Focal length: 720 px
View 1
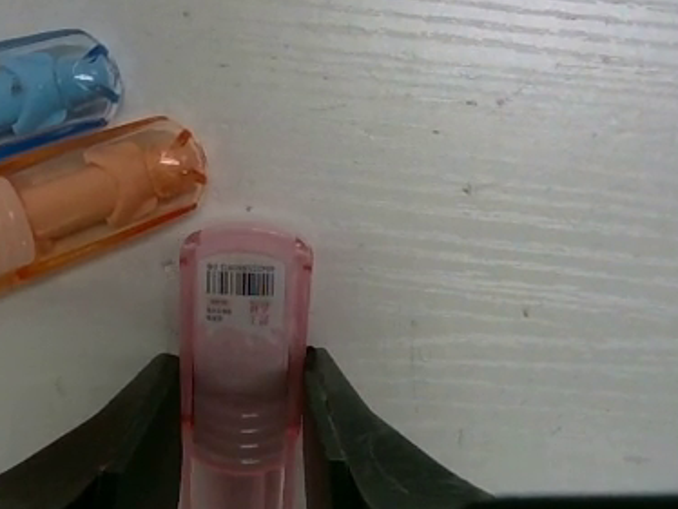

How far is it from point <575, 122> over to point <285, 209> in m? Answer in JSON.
{"answer_m": 0.06}
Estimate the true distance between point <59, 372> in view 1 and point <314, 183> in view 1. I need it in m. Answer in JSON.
{"answer_m": 0.07}
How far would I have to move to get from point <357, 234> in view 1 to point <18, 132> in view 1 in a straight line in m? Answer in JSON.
{"answer_m": 0.07}
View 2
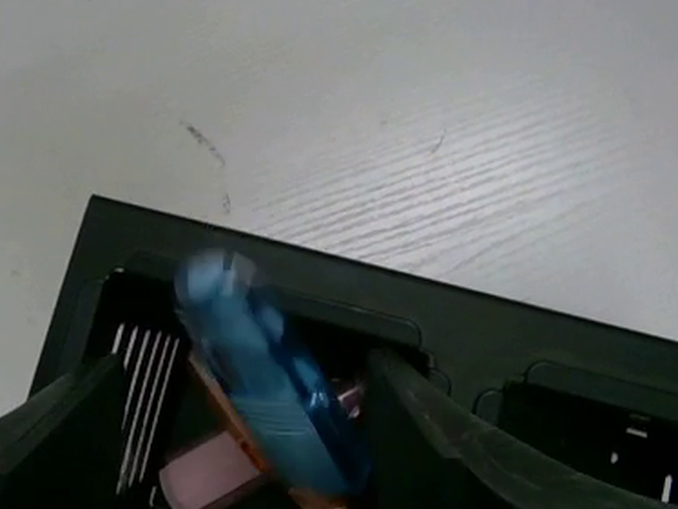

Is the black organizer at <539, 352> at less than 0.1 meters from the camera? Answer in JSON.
{"answer": false}
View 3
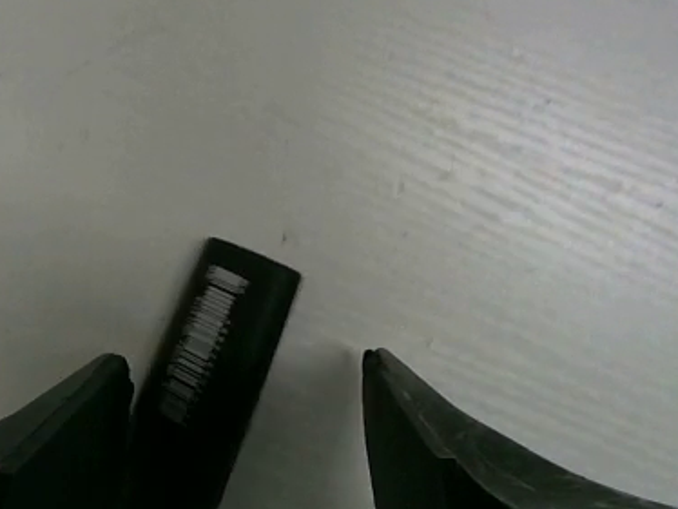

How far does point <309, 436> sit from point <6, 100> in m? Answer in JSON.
{"answer_m": 0.10}
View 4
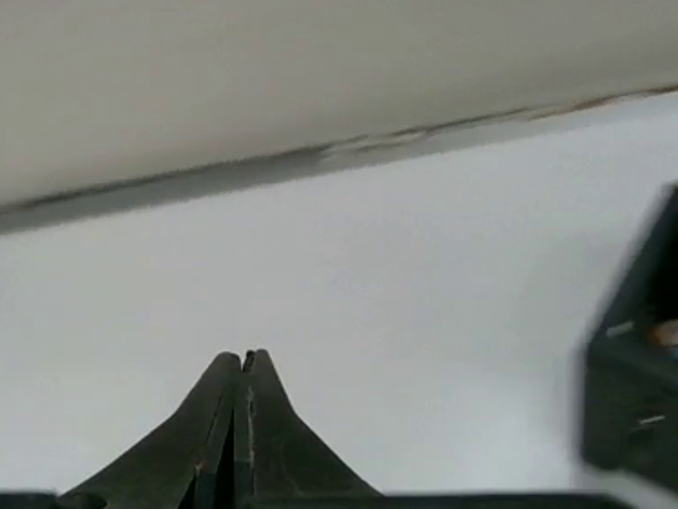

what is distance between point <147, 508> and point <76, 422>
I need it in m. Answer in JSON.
{"answer_m": 0.49}
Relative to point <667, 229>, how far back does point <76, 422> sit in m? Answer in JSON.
{"answer_m": 0.17}
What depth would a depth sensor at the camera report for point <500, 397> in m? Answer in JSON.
{"answer_m": 0.45}
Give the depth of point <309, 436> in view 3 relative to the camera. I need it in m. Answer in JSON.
{"answer_m": 0.16}
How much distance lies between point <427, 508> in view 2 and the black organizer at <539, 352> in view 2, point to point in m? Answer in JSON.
{"answer_m": 0.07}
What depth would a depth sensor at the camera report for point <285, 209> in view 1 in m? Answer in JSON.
{"answer_m": 0.15}
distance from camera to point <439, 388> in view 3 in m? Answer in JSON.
{"answer_m": 0.16}
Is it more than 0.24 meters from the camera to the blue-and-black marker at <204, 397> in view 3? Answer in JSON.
{"answer": false}
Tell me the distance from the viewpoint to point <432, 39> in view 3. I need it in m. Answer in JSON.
{"answer_m": 0.16}
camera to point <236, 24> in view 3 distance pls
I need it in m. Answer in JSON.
{"answer_m": 0.16}
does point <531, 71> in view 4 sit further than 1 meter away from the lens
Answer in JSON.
{"answer": false}
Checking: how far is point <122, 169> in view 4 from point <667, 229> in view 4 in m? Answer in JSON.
{"answer_m": 0.47}
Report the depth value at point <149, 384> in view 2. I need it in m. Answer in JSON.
{"answer_m": 0.21}
